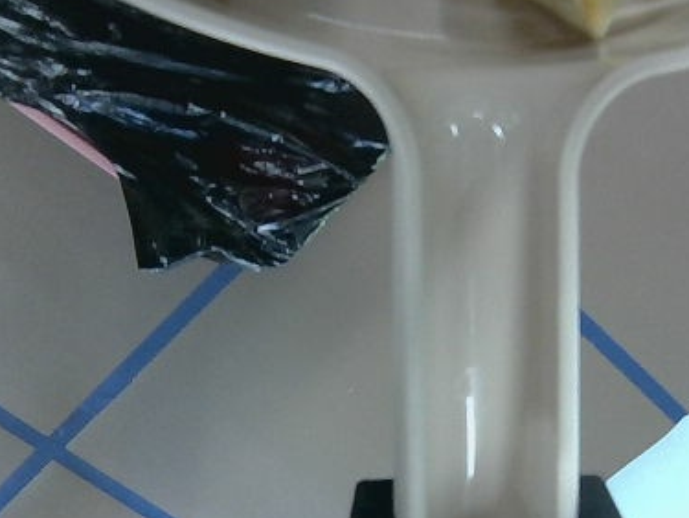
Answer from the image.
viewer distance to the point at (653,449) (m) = 0.465
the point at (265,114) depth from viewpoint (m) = 0.290
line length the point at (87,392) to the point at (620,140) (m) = 0.290
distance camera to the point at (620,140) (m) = 0.401
